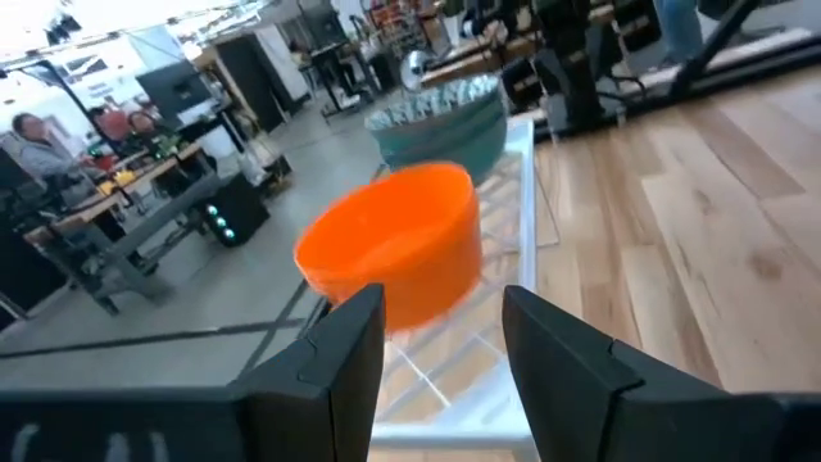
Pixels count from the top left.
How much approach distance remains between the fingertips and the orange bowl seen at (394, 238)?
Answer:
194 mm
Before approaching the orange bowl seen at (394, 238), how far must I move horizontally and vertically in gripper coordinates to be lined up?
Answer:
25 mm to the left / 53 mm down
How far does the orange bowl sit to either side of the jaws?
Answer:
25 mm to the left
